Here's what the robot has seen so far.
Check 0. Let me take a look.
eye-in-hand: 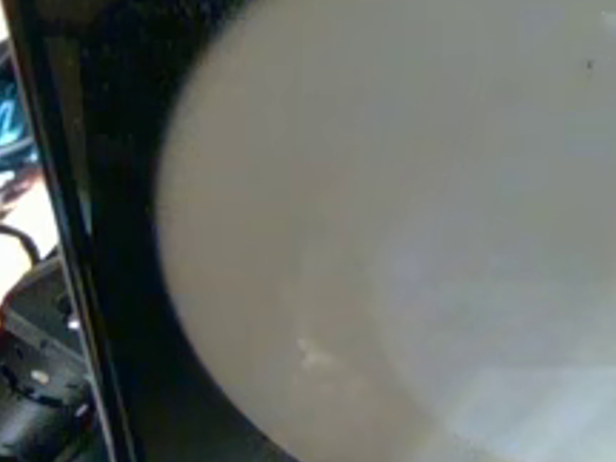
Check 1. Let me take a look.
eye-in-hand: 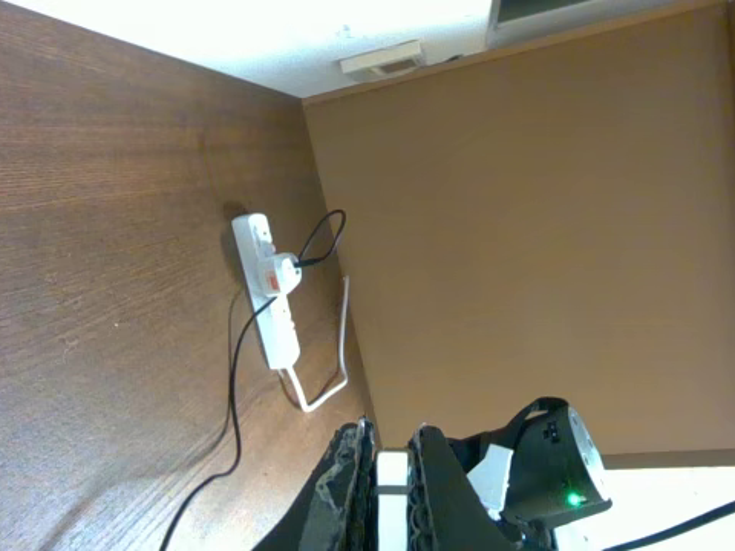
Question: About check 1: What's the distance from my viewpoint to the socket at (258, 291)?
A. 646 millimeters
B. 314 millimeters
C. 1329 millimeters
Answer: A

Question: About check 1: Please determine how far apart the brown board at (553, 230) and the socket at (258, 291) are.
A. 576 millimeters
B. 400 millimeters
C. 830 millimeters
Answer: A

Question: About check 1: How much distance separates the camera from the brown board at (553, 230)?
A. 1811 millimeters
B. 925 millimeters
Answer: B

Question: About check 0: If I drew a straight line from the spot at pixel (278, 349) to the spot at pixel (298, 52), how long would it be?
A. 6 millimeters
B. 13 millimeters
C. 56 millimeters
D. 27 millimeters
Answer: D

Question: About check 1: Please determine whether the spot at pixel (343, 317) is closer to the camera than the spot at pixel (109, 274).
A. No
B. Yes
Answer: A

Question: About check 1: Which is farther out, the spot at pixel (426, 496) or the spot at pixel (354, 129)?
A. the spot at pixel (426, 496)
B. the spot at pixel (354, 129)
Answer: B

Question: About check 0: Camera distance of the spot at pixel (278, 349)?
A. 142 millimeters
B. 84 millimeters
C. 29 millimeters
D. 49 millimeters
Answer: B

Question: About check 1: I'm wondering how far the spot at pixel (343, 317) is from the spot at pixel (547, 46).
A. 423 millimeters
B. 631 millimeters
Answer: B

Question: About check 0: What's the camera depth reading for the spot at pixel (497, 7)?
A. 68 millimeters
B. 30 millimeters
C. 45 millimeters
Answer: A

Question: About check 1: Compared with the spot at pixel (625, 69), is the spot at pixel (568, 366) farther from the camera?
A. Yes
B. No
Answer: A

